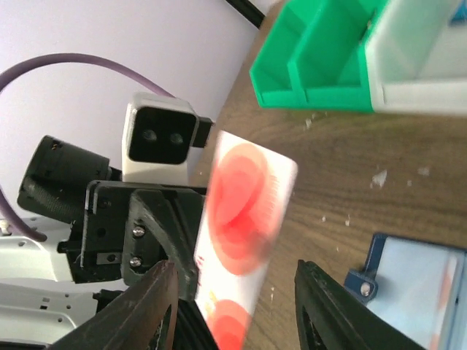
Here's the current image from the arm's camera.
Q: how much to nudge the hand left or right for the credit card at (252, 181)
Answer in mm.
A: 6 millimetres right
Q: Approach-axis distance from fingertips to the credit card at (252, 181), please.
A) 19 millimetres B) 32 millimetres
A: B
